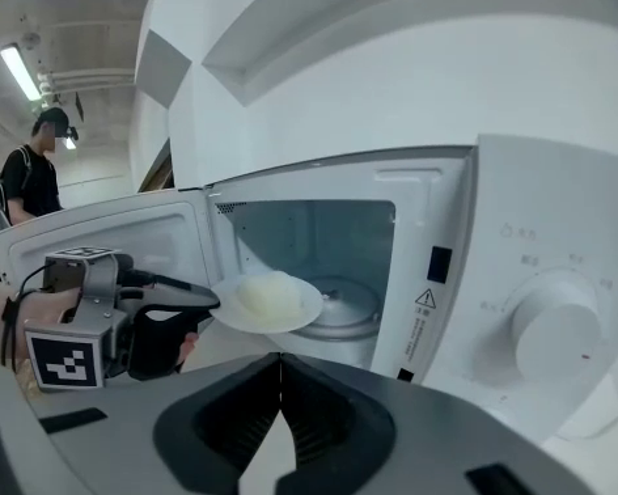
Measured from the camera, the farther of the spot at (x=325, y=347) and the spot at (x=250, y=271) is the spot at (x=250, y=271).
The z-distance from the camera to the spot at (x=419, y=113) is 307 mm.
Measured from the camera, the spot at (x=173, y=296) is 167 mm away.
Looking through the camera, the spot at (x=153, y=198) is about 231 mm away.
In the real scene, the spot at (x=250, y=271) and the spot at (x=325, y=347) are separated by 224 mm, point to point.
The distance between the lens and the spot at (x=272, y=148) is 572 mm.
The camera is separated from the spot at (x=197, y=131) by 526 mm.
